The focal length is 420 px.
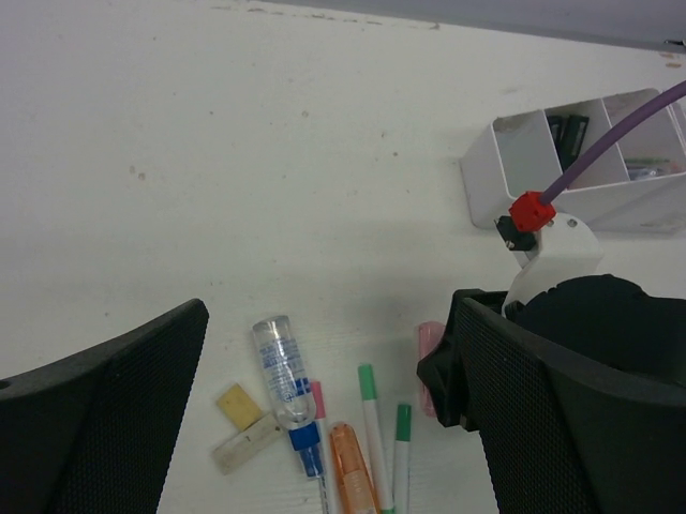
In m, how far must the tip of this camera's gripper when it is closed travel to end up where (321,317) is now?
0.24

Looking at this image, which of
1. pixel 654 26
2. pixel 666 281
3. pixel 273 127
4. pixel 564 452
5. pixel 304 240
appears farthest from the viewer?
pixel 654 26

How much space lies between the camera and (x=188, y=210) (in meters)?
0.39

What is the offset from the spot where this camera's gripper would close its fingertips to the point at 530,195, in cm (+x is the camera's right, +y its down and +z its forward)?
(11.9, -6.4, 10.9)

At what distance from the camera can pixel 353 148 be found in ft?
1.49

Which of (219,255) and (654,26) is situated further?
(654,26)

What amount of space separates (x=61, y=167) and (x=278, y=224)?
0.660 ft

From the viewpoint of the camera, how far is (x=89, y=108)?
0.40 m

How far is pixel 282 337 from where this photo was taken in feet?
1.13

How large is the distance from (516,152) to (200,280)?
13.21 inches

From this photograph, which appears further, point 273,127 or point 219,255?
point 273,127

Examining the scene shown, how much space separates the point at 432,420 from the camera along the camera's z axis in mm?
377

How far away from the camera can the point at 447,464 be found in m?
0.37

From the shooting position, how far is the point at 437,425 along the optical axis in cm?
37.7

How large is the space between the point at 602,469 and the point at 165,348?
106mm

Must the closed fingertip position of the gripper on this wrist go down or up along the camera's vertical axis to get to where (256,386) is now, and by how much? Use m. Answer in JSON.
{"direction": "down", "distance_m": 0.082}

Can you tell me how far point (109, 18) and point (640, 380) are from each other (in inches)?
21.75

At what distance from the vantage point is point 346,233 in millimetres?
419

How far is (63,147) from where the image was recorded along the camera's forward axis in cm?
38.3

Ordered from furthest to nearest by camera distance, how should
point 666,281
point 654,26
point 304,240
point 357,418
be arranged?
point 654,26 → point 666,281 → point 304,240 → point 357,418

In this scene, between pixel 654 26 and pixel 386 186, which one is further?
pixel 654 26

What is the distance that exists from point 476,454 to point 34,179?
466mm

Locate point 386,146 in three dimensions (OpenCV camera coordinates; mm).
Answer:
(41, -127, 467)

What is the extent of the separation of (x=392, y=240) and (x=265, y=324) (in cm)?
15.9

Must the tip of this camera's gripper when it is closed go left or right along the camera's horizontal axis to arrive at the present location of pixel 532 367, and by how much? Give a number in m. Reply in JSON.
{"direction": "right", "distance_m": 0.049}

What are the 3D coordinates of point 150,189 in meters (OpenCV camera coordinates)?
(-0.186, -0.067, 0.388)

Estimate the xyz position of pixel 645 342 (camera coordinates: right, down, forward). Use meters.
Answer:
(0.107, 0.030, 0.150)
